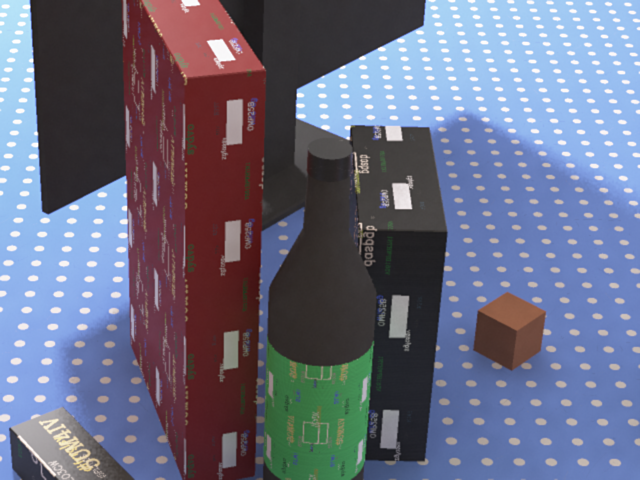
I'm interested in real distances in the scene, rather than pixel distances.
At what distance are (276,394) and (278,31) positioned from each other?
0.505m

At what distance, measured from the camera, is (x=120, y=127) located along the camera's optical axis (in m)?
1.429

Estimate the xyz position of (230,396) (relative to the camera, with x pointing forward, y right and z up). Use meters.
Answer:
(1.169, -0.066, -0.116)

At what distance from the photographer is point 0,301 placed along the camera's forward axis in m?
1.407

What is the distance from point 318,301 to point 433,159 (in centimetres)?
20.3

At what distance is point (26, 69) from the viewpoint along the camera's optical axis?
5.935 feet

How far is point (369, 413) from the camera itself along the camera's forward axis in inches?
47.84

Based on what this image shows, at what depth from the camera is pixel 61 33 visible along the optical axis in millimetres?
1324

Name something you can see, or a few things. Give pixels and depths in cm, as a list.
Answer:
- bottle [320, 336]: 107.8 cm
- box [400, 279]: 115.1 cm

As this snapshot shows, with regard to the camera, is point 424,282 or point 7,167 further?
point 7,167

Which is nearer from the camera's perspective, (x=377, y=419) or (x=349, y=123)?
(x=377, y=419)

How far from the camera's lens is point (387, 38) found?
5.672ft

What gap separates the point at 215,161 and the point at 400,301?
0.191m

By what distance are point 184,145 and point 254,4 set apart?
476mm

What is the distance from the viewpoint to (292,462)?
114.1cm

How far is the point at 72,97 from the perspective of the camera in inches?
53.69

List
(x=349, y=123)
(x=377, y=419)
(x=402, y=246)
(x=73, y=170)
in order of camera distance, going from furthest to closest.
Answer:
(x=349, y=123)
(x=73, y=170)
(x=377, y=419)
(x=402, y=246)

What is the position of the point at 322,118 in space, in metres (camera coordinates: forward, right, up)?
(1.736, 0.003, 0.134)
